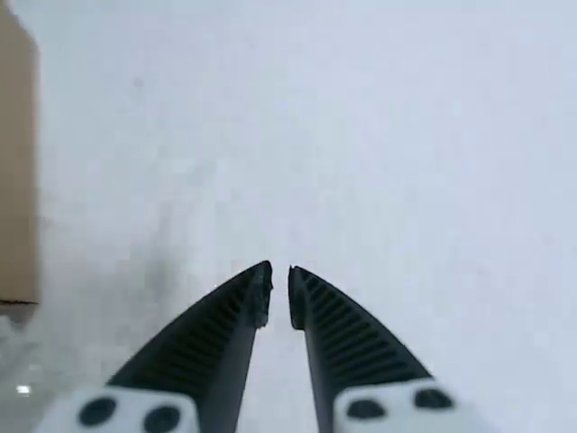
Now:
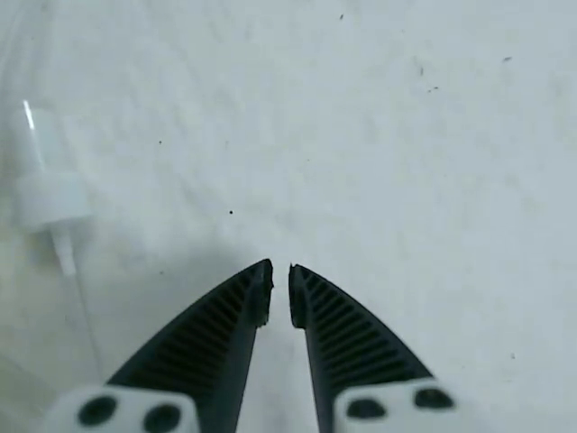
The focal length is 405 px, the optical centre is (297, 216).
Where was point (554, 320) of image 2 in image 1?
out of view
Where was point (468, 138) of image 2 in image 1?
[505, 315]
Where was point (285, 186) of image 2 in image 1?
hidden
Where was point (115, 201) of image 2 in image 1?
hidden
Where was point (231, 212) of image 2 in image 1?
hidden
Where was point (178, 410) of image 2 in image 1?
on the gripper
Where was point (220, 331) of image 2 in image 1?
on the gripper
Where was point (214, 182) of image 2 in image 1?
hidden
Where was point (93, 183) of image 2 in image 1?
hidden
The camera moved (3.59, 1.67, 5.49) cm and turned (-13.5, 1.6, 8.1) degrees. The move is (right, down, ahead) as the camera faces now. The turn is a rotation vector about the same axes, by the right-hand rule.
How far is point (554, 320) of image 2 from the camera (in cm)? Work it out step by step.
In image 1: out of view, so can't triangulate
Estimated depth ≈ 16.7 cm
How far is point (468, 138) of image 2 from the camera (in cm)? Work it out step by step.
In image 1: (505, 315)
Lens distortion: small
Without the rotation = (505, 315) rotated by (13.5, -1.6, -8.1) degrees = (492, 189)
Disparity in y = 189 − 138 = 51 px
Pixels from centre = 189 − 216 = -27 px
Depth = (focal length × move down − pixels from centre × move ahead) ÷ disparity = (405 × 1.67 − (-27) × 5.49) ÷ 51 = (676.35 − (-148.23)) ÷ 51 = 824.58 ÷ 51 = 16.2 cm
